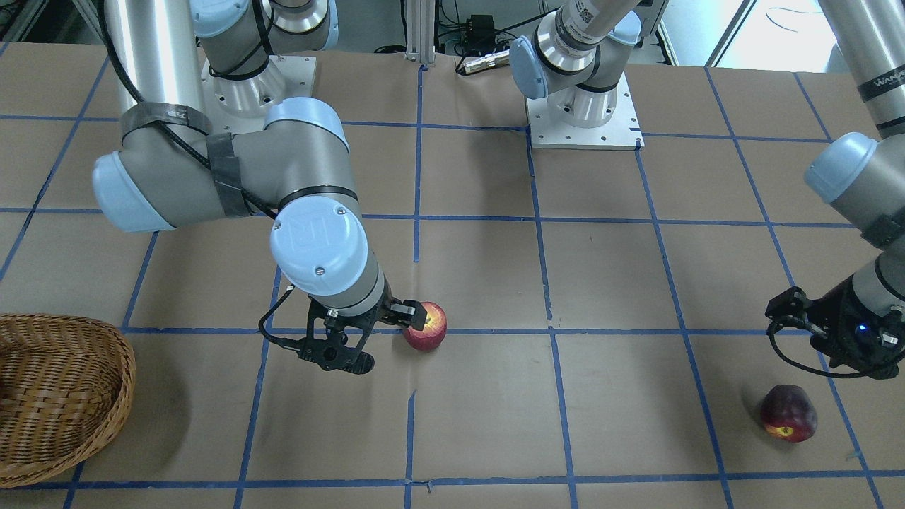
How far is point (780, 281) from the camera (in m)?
0.94
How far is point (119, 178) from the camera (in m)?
0.43
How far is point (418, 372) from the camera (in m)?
0.82
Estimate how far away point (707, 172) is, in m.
1.06
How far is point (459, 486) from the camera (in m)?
0.73
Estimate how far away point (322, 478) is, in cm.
73.2
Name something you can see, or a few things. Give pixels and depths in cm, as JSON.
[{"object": "woven wicker basket", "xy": [67, 383], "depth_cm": 76.6}]
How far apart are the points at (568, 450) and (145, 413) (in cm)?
66.0
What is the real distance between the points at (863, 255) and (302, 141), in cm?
109.4
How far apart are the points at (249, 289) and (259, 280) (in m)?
0.03
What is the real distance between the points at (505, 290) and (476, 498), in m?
0.35
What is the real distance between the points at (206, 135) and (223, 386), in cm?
48.3
